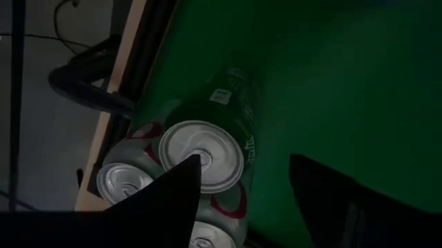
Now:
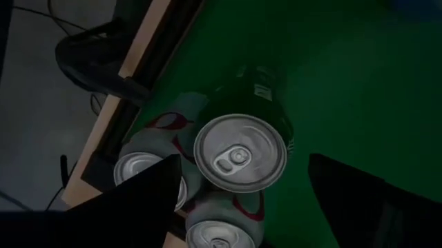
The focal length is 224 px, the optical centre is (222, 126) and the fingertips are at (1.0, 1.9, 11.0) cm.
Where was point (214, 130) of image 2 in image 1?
[175, 137]
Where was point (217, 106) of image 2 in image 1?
[178, 114]
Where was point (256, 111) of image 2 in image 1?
[210, 116]
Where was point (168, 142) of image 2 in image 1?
[141, 151]
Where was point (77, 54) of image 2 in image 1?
[67, 76]
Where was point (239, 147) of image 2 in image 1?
[199, 150]
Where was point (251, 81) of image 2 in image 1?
[215, 86]
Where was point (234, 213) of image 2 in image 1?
[212, 213]
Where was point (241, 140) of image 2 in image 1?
[200, 145]
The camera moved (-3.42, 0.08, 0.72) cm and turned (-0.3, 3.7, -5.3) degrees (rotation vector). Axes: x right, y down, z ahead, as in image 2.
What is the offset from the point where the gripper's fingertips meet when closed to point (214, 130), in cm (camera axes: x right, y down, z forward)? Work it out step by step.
Same point in image 1: (175, 137)
Lens distortion: small
Without the rotation = (175, 137) rotated by (0.3, -3.7, 5.3) degrees = (159, 131)
Parallax in x = 159 - 214 = -55 px
Pixels from centre = 159 - 222 = -63 px
Depth = (focal length * move right - pixels from centre * move ahead) / parallax = (224 * (-3.42) - (-63) * 0.72) / (-55) = (-766.08 - (-45.36)) / (-55) = -720.72 / (-55) = 13.1 cm
Right of the camera = (x - centre x) * depth / focal length = (214 - 222) * 13.1 / 224 = -0.5 cm
Down from the camera = (y - centre y) * depth / focal length = (130 - 126) * 13.1 / 224 = 0.2 cm
Offset = (right, down, depth) - fingertips = (-0.5, 0.2, 13.1) - (1.0, 1.9, 11.0) = (-1.5, -1.7, 2.1) cm
Is that point where the fingertips would close? no
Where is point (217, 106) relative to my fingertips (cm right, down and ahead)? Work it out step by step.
Same point in image 1: (178, 114)
Lens distortion: small
Without the rotation = (178, 114) rotated by (0.3, -3.7, 5.3) degrees = (164, 108)
Parallax in x = 164 - 217 = -53 px
Pixels from centre = 164 - 222 = -58 px
Depth = (focal length * move right - pixels from centre * move ahead) / parallax = (224 * (-3.42) - (-58) * 0.72) / (-53) = (-766.08 - (-41.76)) / (-53) = -724.32 / (-53) = 13.7 cm
Right of the camera = (x - centre x) * depth / focal length = (217 - 222) * 13.7 / 224 = -0.3 cm
Down from the camera = (y - centre y) * depth / focal length = (106 - 126) * 13.7 / 224 = -1.2 cm
Offset = (right, down, depth) - fingertips = (-0.3, -1.2, 13.7) - (1.0, 1.9, 11.0) = (-1.3, -3.1, 2.7) cm
Is that point where the fingertips would close? no
